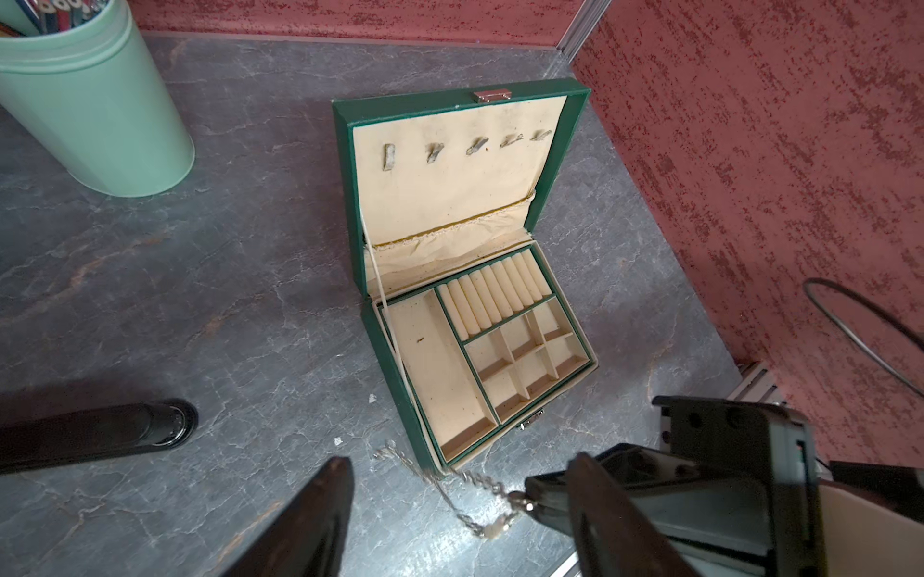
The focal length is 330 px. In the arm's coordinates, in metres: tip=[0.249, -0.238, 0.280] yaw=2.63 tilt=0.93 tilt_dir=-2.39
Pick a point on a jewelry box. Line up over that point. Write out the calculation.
Jewelry box: pixel (393, 364)
Going straight down, the gripper lands at: (358, 443)
Offset right in the picture ≈ 0.019 m
Offset up in the picture ≈ 0.066 m
Picture right, in the arm's axes = (cos(yaw), sin(yaw)) = (cos(2.63), sin(2.63)) = (-0.872, 0.490)
Picture up, in the arm's axes = (-sin(yaw), cos(yaw)) = (-0.490, -0.872)
Move = offset right × picture right + offset up × picture up = 0.019 × (-0.872, 0.490) + 0.066 × (-0.490, -0.872) = (-0.049, -0.048) m
New position = tip + move = (0.249, -0.238) + (-0.049, -0.048) = (0.200, -0.286) m
Length of the move = √((-0.049)² + (-0.048)²) = 0.069 m
Lined up before the move (within 0.02 m)? 0.069 ≥ 0.02, so no
